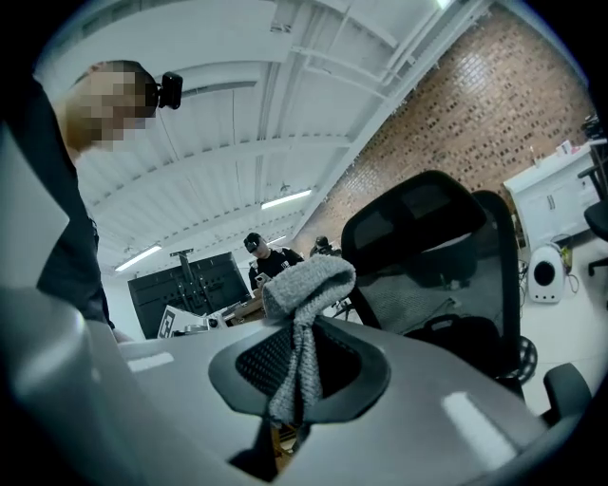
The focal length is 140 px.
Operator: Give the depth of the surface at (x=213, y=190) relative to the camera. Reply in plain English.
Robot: The camera's distance to the surface at (x=213, y=190) comes out to 216 centimetres.
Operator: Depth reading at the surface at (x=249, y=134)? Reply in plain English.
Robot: The surface at (x=249, y=134) lies at roughly 156 centimetres from the camera.
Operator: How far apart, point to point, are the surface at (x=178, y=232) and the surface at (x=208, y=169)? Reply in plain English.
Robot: A string stretched from the surface at (x=178, y=232) to the surface at (x=208, y=169) would measure 182 centimetres.
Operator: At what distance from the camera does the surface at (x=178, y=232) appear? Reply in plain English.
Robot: From the lens, the surface at (x=178, y=232) is about 256 centimetres away.
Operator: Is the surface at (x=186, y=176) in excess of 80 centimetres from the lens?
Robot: yes
